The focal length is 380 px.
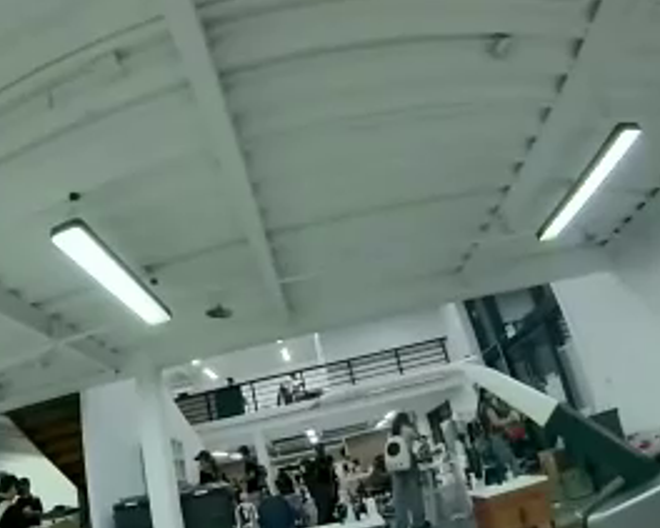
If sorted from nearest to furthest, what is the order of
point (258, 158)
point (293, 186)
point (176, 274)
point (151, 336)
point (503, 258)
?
point (258, 158), point (293, 186), point (176, 274), point (151, 336), point (503, 258)

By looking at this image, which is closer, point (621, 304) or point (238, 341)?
point (238, 341)

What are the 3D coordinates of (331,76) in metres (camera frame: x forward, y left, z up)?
(1.884, -0.017, 0.924)

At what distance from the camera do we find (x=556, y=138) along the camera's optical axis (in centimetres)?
261.0

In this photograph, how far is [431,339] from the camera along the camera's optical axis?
225.17 inches

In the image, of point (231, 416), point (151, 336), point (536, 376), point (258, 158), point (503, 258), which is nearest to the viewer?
point (258, 158)

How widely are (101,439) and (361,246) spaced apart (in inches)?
141.51

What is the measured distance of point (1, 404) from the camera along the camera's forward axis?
3.366 m

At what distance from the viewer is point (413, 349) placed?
18.586 feet

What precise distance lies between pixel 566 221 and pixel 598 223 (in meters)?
1.502

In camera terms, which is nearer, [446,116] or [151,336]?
[446,116]

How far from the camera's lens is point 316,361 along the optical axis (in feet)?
17.478

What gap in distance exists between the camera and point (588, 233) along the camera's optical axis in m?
4.170

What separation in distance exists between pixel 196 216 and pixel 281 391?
11.041ft

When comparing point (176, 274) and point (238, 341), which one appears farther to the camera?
point (238, 341)

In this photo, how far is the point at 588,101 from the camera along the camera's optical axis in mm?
2327

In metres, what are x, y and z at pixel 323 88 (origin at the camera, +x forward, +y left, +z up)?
(1.936, 0.021, 0.883)

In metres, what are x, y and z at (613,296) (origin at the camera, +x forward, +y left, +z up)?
(4.562, -3.782, -0.214)

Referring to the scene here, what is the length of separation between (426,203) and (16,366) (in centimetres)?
444.3

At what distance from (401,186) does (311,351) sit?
3290mm

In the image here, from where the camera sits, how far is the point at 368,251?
3415 mm

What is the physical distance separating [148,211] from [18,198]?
76.7cm

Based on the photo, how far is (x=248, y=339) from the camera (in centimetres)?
378.6
